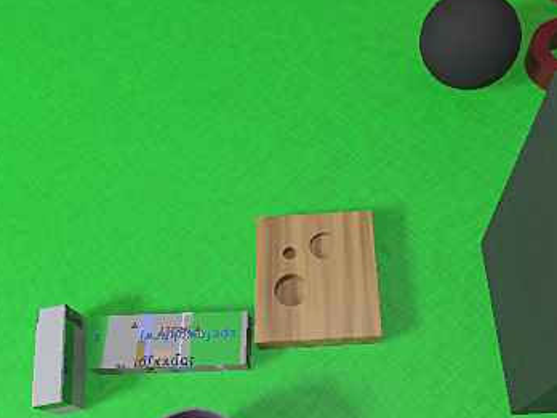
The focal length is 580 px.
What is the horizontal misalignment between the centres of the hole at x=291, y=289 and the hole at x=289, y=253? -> 23 millimeters
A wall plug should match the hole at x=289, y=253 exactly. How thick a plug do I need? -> 8 millimeters
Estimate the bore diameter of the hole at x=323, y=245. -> 17 millimeters
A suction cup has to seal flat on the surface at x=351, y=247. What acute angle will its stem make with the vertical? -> 0 deg
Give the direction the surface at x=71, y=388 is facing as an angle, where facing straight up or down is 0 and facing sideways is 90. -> 90 deg
